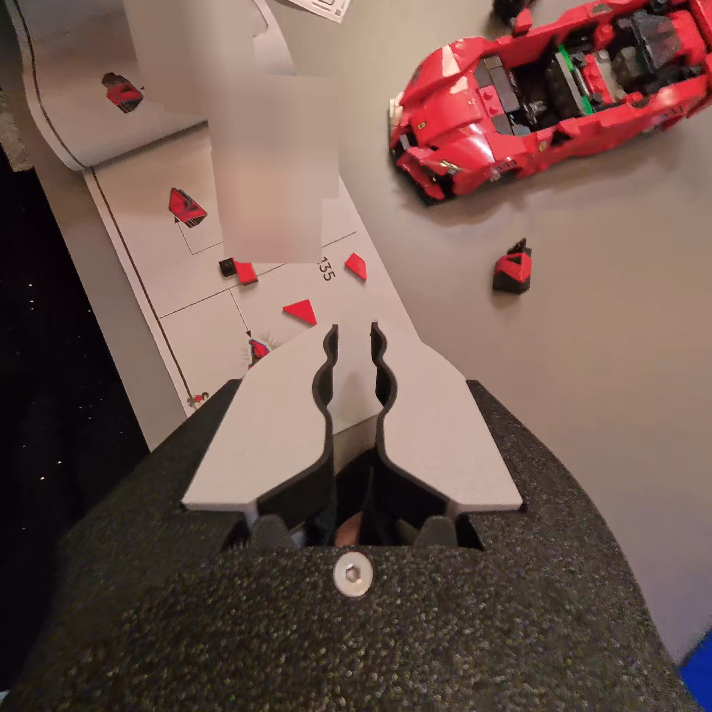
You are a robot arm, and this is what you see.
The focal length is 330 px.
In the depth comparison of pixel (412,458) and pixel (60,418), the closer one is pixel (412,458).
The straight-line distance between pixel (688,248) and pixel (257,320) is 24.0 cm.
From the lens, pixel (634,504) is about 16.9 cm away.
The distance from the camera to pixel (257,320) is 17.5 cm.
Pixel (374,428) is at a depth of 17.2 cm.
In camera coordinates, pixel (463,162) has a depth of 15.6 cm.
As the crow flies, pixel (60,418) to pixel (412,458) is 19.1 cm.
